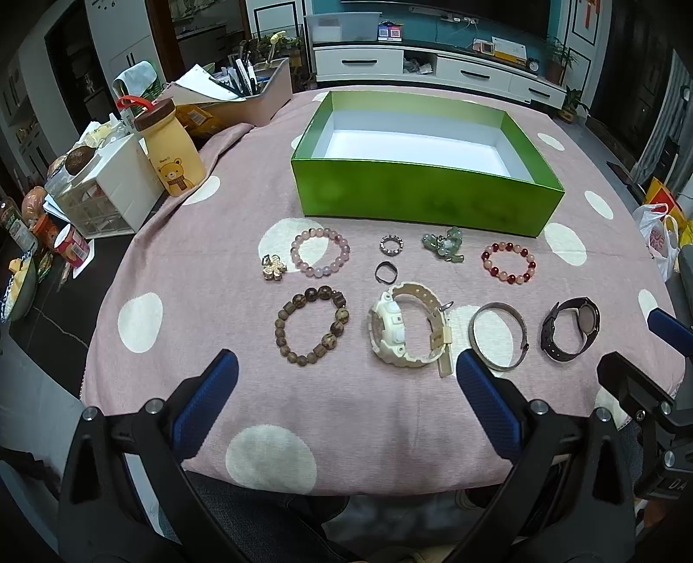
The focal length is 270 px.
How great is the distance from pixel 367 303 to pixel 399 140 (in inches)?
10.83

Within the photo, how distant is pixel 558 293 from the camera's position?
21.5cm

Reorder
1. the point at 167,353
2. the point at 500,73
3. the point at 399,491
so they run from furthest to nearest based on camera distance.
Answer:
the point at 500,73, the point at 167,353, the point at 399,491

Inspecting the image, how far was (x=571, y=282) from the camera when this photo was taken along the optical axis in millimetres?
220

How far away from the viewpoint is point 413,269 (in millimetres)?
241

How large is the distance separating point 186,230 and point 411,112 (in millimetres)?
360

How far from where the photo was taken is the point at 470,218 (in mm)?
251

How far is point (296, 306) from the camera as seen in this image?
22.2cm

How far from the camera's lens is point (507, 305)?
0.686ft

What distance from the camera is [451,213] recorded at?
250mm

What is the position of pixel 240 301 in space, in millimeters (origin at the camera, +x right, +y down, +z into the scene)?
(-97, 25, 231)

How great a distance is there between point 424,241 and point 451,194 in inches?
2.12

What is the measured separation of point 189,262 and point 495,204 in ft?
1.08

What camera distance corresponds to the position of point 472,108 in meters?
0.31

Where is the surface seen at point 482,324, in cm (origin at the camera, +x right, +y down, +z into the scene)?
(11.8, 4.3, 20.7)

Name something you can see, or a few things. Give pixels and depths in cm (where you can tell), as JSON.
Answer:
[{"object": "empty green box", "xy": [424, 202], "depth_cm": 24.4}, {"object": "white watch", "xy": [405, 331]}]

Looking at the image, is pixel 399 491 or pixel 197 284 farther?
pixel 197 284

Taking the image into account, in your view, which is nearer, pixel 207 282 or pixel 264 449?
pixel 264 449
